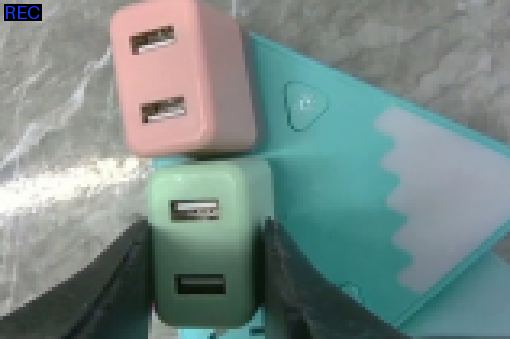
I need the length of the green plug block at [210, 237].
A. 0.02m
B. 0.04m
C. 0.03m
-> B
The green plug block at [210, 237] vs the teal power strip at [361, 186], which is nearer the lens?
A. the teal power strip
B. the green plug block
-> B
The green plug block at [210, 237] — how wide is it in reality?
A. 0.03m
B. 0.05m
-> A
